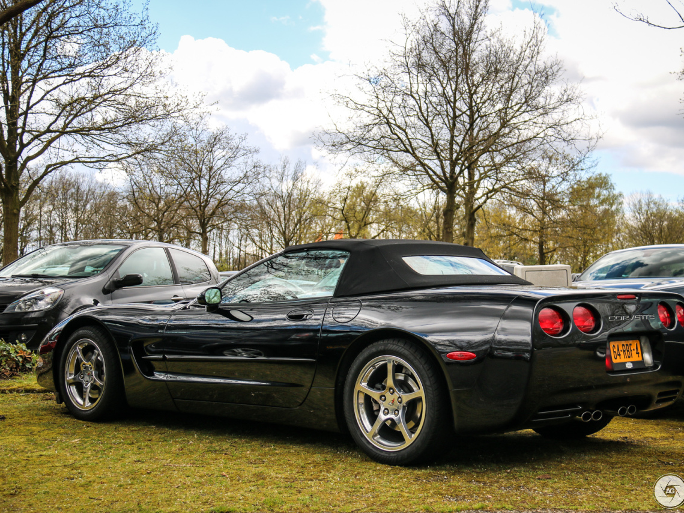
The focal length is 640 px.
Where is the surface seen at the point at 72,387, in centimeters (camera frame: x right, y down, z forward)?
(-210, 102, 501)

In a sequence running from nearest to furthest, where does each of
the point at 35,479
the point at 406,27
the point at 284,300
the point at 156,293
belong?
the point at 35,479, the point at 284,300, the point at 156,293, the point at 406,27

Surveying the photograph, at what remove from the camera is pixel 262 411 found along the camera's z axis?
404 cm

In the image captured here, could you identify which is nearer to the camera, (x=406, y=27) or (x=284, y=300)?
(x=284, y=300)

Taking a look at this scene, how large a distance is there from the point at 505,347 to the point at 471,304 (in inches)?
12.3

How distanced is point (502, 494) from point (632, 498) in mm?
564

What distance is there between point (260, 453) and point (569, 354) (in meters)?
1.88

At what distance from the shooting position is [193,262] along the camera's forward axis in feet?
29.6

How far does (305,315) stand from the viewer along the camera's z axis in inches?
153

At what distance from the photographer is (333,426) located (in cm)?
375

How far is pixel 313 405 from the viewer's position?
379 cm

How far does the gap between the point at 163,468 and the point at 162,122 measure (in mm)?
14930

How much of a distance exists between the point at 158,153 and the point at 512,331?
51.9ft

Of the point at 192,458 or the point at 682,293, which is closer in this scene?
the point at 192,458

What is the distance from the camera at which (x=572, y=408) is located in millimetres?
3170

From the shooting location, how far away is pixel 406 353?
335 cm

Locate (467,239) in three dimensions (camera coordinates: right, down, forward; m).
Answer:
(5.09, -0.69, 25.76)

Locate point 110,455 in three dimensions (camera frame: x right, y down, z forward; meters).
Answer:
(-1.35, 1.16, 3.76)

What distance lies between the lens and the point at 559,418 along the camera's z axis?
3176mm

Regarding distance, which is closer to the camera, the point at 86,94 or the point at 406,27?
the point at 86,94

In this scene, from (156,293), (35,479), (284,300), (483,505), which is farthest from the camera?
(156,293)

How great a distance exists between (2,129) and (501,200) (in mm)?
16382

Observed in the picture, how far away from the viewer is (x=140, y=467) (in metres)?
3.47
